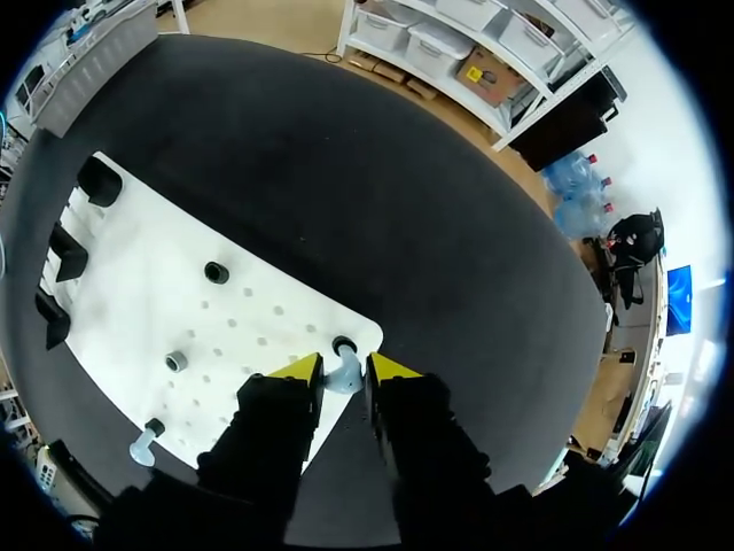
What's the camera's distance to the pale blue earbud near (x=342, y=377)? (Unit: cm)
9.7
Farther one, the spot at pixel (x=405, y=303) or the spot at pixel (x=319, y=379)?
spot at pixel (x=405, y=303)
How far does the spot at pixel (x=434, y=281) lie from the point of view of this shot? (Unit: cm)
15.1
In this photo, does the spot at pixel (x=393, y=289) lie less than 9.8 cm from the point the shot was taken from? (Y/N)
N
